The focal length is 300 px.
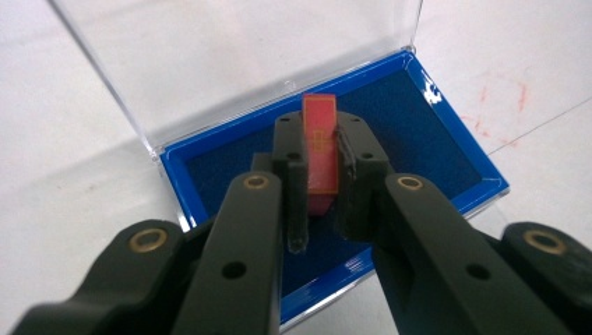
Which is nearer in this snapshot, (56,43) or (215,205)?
(215,205)

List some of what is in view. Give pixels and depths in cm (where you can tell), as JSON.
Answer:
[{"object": "small red card", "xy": [320, 150], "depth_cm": 10.6}, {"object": "clear lid", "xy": [238, 56]}]

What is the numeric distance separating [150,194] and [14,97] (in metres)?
0.084

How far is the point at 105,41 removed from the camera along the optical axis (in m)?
0.158

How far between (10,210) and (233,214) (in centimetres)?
12.3

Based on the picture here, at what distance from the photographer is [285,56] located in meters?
0.166

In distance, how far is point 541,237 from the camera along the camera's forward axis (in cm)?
6.4

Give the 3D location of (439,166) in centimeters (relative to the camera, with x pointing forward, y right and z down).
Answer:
(13.7, 6.5, 0.0)

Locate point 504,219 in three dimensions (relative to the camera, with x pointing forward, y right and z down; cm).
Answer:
(14.8, 10.2, 2.6)

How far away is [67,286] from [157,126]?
0.251ft

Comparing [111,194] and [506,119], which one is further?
[506,119]

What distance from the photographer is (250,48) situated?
166 millimetres

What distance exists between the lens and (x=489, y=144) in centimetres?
16.1

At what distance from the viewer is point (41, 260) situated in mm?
122

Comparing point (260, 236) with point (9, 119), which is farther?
point (9, 119)

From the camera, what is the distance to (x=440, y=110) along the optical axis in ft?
0.478

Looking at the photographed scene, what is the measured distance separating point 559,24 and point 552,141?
0.089 m

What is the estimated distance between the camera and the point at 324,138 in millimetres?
108
